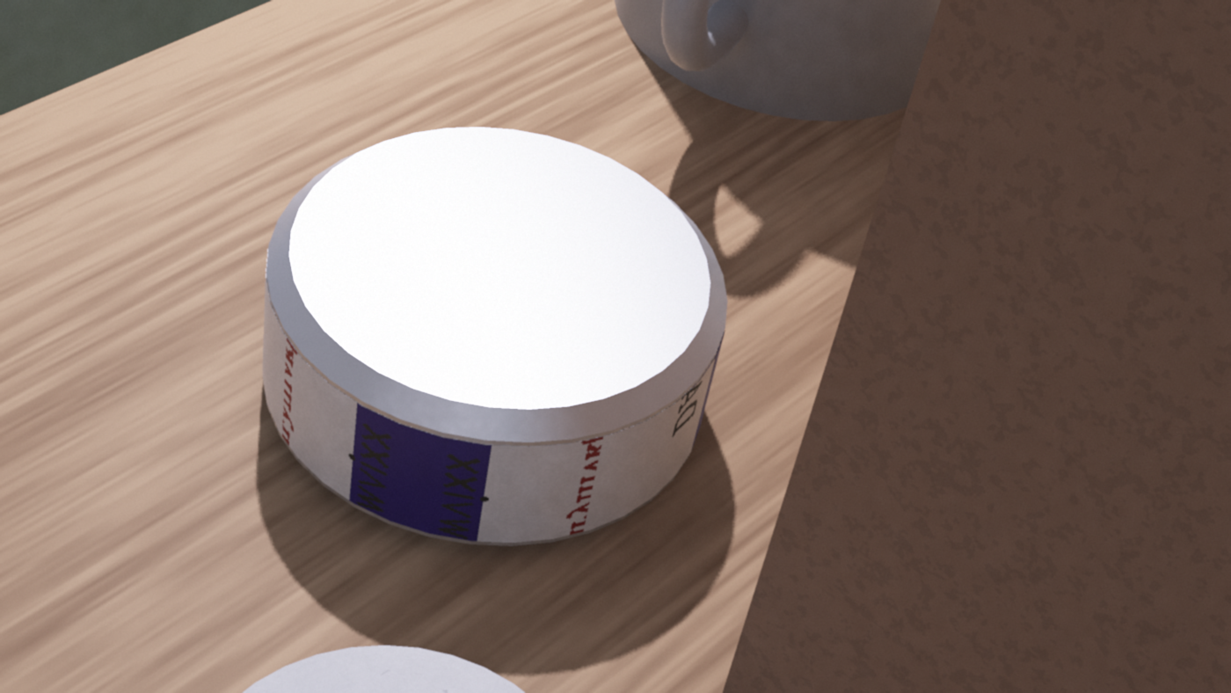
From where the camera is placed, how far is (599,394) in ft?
1.072

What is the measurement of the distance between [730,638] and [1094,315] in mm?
135

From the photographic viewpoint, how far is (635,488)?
344 millimetres

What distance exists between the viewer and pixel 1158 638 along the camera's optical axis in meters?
0.237

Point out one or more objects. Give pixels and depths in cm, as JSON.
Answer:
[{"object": "can", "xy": [489, 335], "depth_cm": 33.3}]

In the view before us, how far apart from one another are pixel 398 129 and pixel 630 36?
71 mm

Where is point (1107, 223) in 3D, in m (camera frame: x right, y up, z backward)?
(0.055, 0.014, -0.212)

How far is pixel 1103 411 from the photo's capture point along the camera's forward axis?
22.5cm

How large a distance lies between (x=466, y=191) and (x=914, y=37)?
137 millimetres

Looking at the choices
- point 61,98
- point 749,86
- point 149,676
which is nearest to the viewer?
point 149,676

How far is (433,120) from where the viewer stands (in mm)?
432

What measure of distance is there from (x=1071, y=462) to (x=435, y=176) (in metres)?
0.165

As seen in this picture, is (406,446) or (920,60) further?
(920,60)

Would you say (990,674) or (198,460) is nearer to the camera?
(990,674)

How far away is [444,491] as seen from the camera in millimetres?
330

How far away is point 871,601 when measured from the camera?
0.876ft

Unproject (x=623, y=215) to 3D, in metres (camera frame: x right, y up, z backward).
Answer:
(0.002, 0.025, -0.363)

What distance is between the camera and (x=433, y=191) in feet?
1.179
